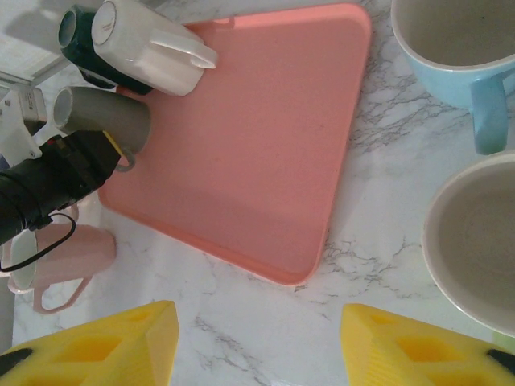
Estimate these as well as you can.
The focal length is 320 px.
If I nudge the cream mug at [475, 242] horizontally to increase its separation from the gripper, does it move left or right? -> right
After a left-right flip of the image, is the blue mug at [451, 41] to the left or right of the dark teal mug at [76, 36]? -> left
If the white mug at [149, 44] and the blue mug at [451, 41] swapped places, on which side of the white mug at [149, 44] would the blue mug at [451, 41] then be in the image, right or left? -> left
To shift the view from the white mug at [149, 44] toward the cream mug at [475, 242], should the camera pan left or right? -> right
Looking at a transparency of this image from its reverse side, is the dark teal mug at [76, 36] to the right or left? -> right
